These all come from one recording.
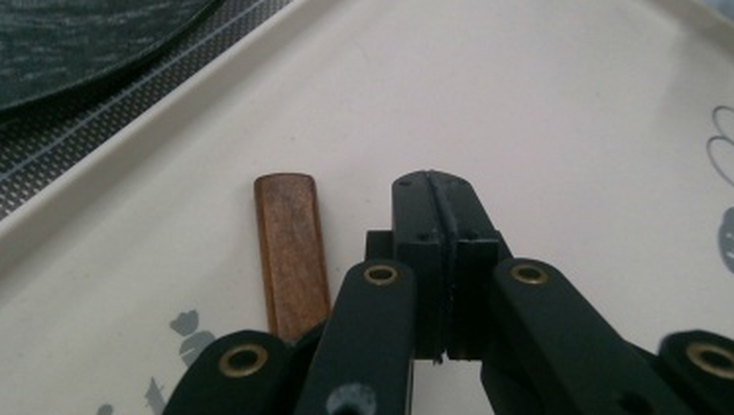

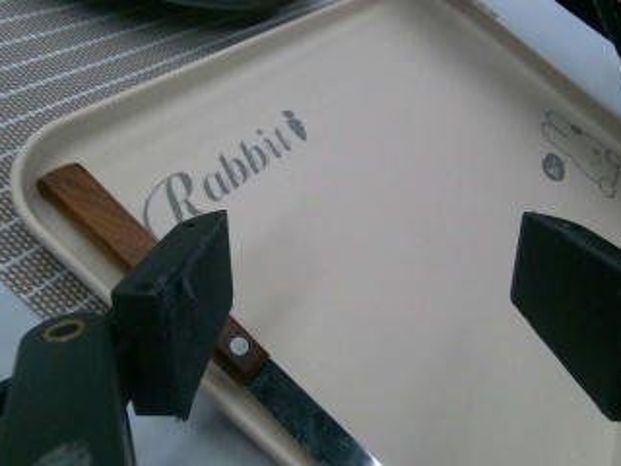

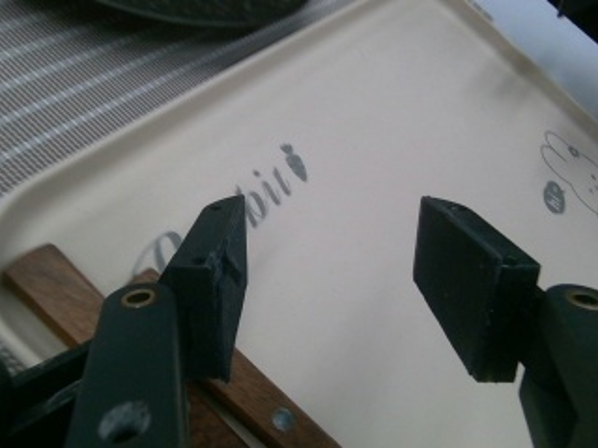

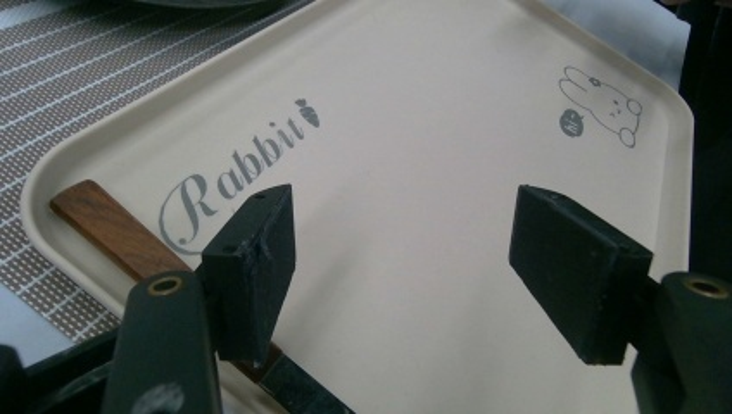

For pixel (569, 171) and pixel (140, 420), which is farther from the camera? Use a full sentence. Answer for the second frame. Of pixel (569, 171) and pixel (140, 420), the one farther from the camera is pixel (569, 171).
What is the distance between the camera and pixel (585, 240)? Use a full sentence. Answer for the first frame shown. From where the picture was taken, pixel (585, 240) is about 0.143 m away.
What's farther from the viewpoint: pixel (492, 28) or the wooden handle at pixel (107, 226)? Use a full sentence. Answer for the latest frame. Of pixel (492, 28) and the wooden handle at pixel (107, 226), the one sitting further away is pixel (492, 28).
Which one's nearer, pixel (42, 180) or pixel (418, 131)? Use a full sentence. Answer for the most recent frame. For pixel (42, 180) versus pixel (418, 131), closer to the camera is pixel (42, 180).
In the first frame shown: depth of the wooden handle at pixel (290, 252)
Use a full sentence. The distance from the camera to the wooden handle at pixel (290, 252) is 0.110 m.
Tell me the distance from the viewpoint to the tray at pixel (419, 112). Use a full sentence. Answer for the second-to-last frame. The tray at pixel (419, 112) is at a depth of 0.250 m.
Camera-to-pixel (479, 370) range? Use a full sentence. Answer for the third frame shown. The estimated depth of pixel (479, 370) from the camera is 0.080 m.
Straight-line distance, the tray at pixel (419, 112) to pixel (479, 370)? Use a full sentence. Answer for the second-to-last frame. The estimated distance from pixel (479, 370) to the tray at pixel (419, 112) is 0.199 m.
